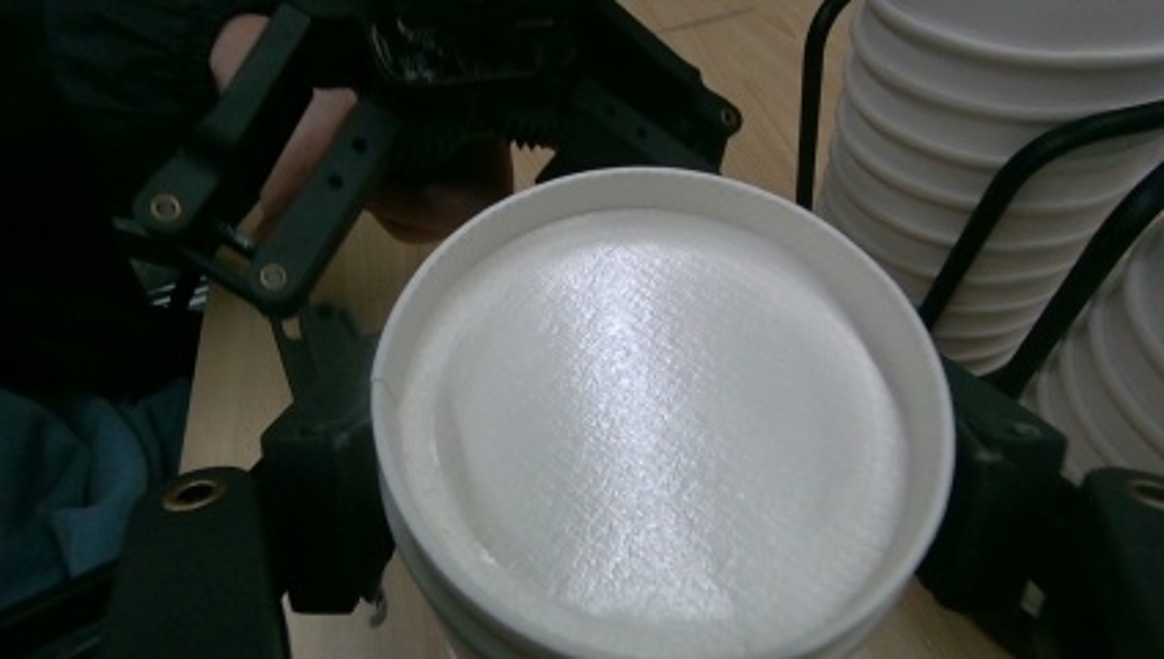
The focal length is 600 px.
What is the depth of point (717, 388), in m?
0.08
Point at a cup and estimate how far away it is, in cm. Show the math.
Position in the image: (660, 443)
Opposite edges: (371, 413), (951, 413)
Span in pixels = 951 - 371 = 580 px
Physical span ≈ 7.3 cm
Distance = focal length · physical span / span in pixels = 600 · 7.3 / 580 = 7.6 cm
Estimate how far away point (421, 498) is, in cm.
7.3
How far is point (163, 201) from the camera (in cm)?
11.4
